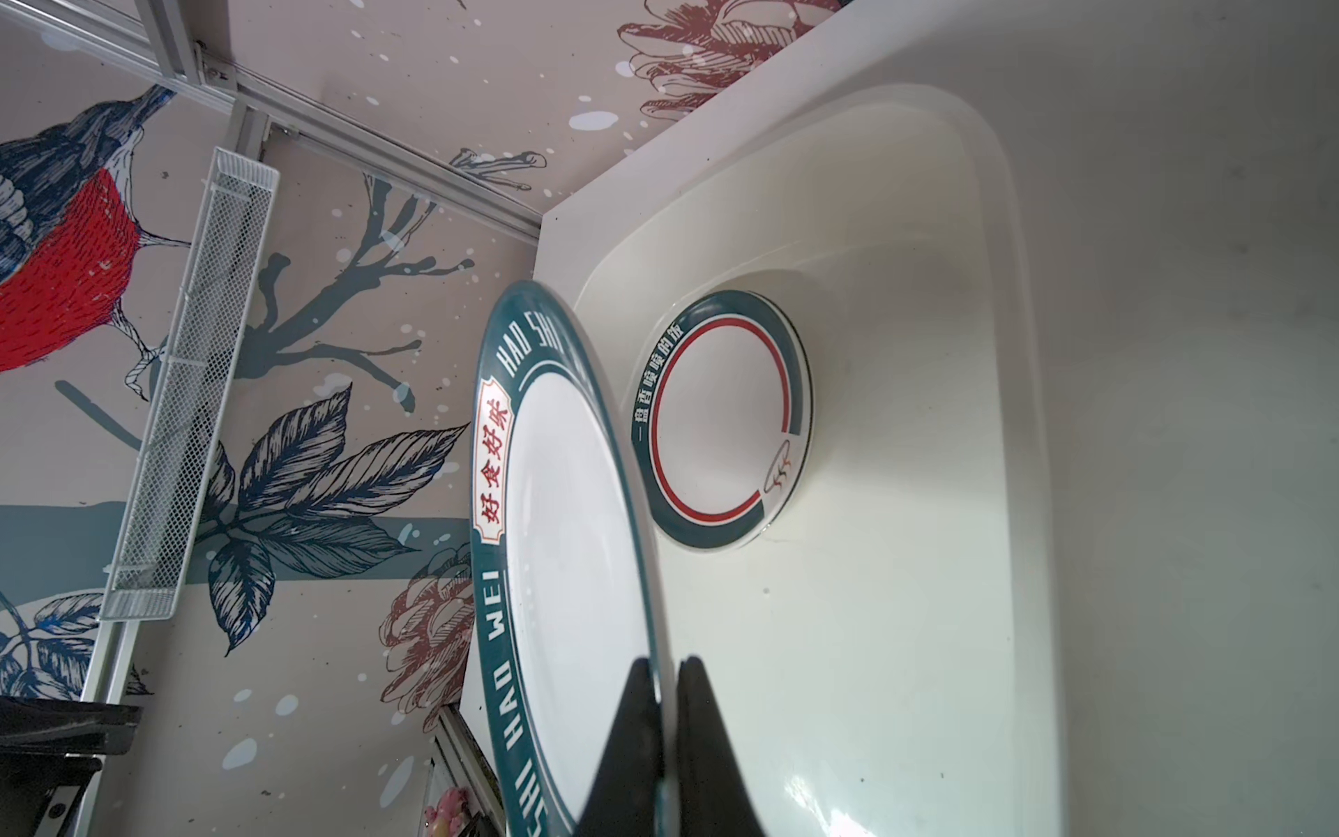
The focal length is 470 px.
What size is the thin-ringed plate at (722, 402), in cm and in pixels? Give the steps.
Physical size ≈ 17.3 cm
Edge pixels: (707, 549), (736, 290)
Size in pixels = √((736 − 707)² + (549 − 290)²) = 261 px
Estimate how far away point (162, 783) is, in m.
0.54
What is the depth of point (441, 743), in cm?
70.0
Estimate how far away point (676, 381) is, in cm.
39.3
